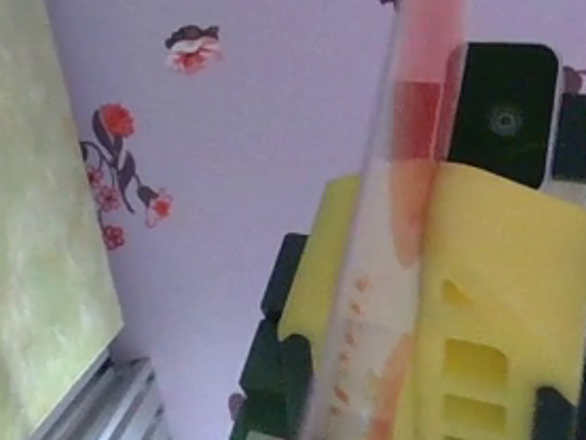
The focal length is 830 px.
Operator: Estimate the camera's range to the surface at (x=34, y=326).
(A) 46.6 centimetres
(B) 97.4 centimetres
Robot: A
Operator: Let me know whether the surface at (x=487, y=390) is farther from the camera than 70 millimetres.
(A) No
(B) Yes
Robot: B
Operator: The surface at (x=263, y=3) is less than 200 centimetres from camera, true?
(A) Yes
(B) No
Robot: A
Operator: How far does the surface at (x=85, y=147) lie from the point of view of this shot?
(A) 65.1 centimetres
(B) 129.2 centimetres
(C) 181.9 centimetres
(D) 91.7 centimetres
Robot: A
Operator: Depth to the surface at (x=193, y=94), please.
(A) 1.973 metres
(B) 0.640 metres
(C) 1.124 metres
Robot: B
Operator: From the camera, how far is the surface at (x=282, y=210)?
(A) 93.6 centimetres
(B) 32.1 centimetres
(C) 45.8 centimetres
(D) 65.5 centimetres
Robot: D
